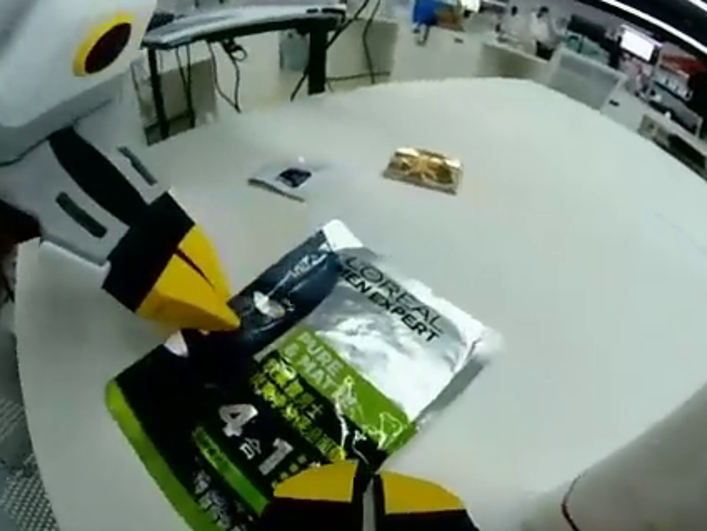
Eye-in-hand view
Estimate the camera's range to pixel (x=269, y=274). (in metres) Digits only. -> 0.174
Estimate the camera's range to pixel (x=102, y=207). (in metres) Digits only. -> 0.115
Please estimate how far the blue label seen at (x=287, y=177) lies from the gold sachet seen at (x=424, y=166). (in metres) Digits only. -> 0.119
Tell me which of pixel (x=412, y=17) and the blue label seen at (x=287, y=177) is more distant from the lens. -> pixel (x=412, y=17)
